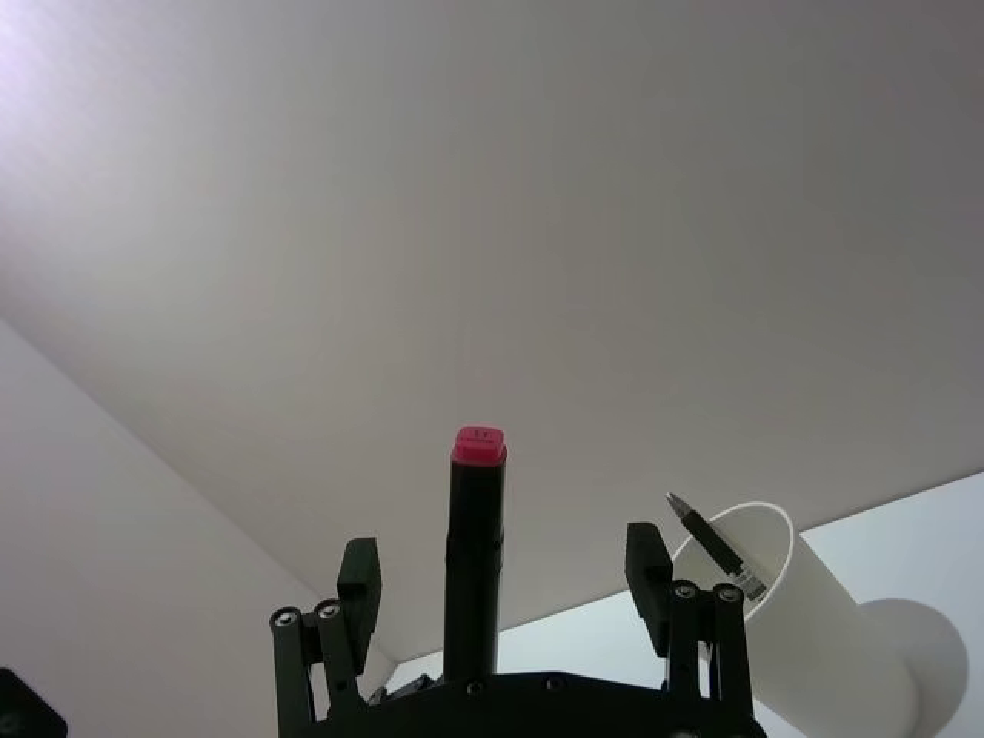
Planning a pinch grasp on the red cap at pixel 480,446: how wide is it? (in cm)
1.3 cm
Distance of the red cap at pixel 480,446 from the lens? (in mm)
156 mm
